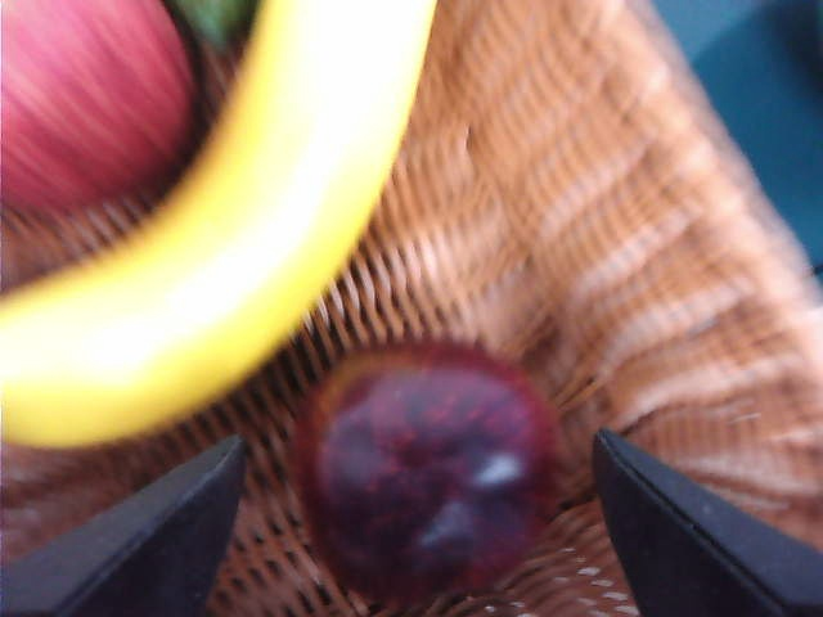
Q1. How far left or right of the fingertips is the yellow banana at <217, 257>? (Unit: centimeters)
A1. 4.8 centimetres to the left

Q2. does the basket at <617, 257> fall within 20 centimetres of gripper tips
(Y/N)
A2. Y

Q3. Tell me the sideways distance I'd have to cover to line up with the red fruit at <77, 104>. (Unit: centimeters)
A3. 7.6 centimetres to the left

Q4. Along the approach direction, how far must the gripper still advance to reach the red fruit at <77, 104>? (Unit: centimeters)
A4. 3.1 centimetres

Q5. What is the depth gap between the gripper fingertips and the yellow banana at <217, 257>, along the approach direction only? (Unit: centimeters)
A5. 2.7 centimetres

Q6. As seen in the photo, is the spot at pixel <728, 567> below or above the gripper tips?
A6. below

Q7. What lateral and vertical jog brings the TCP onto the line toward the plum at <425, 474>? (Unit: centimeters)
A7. 0.0 centimetres to the left; 0.3 centimetres down

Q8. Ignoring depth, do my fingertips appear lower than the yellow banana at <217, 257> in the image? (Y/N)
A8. Y

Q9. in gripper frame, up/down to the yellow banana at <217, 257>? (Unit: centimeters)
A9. 3.4 centimetres up

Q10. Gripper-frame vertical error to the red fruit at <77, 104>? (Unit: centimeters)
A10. 6.8 centimetres up

